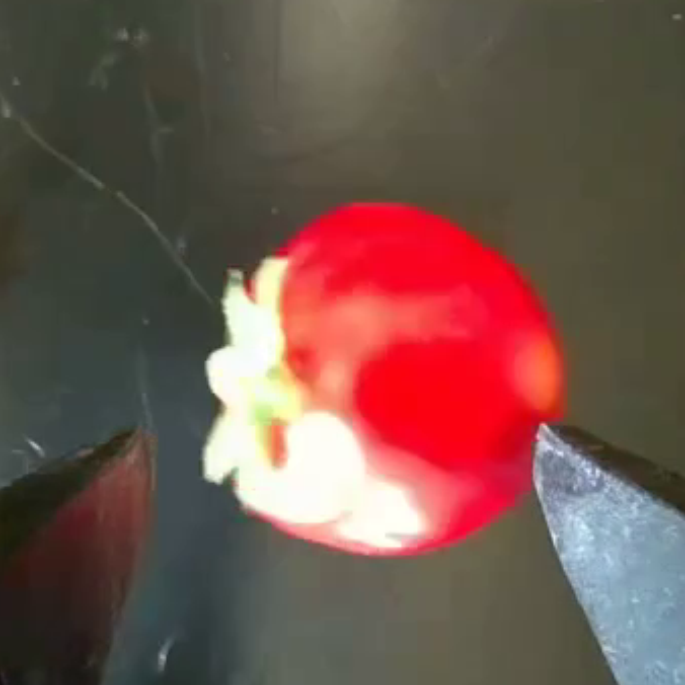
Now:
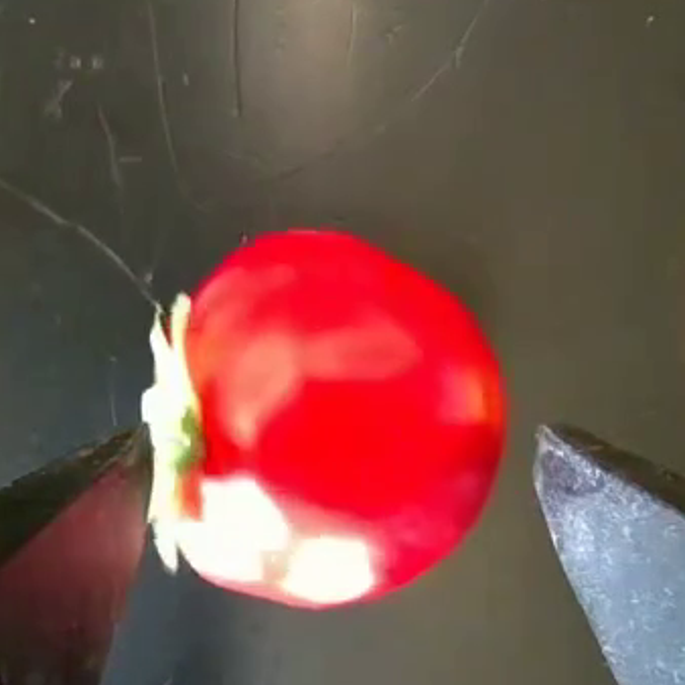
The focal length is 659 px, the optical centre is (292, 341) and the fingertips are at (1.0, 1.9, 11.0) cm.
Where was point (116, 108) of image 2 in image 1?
[158, 81]
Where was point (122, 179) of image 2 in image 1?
[161, 148]
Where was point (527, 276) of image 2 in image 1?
[546, 263]
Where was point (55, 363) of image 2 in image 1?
[88, 323]
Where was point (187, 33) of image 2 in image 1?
[230, 11]
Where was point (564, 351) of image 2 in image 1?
[578, 338]
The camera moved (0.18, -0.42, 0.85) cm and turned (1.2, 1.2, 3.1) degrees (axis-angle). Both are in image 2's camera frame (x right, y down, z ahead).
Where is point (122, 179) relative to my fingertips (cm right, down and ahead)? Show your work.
Match in image 1: (161, 148)
Lens distortion: small
Corrected for the turn = (161, 148) rotated by (-1.2, -1.2, -3.1) degrees = (138, 170)
Shift in x = 138 - 122 = 16 px
Pixels from centre = 138 - 292 = -154 px
Depth = (focal length · move right - pixels from centre · move ahead) / shift = (659 · 0.18 - (-154) · 0.85) / 16 = (118.62 - (-130.9)) / 16 = 249.52 / 16 = 15.6 cm
Right of the camera = (x - centre x) · depth / focal length = (122 - 292) · 15.6 / 659 = -4.0 cm
Down from the camera = (y - centre y) · depth / focal length = (179 - 341) · 15.6 / 659 = -3.8 cm
Offset = (right, down, depth) - fingertips = (-4.0, -3.8, 15.6) - (1.0, 1.9, 11.0) = (-5.0, -5.7, 4.6) cm
Between the fingers? no
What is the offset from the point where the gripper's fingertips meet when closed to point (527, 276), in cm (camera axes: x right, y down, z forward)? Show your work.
Match in image 1: (546, 263)
Lens distortion: small, but the shift is too small to rely on once the turn is undone
Estimated depth ≈ 16.1 cm
Right of the camera = (x - centre x) · depth / focal length = (527 - 292) · 16.1 / 659 = 5.7 cm
Down from the camera = (y - centre y) · depth / focal length = (276 - 341) · 16.1 / 659 = -1.6 cm
Offset = (right, down, depth) - fingertips = (5.7, -1.6, 16.1) - (1.0, 1.9, 11.0) = (4.7, -3.5, 5.1) cm
Between the fingers? no
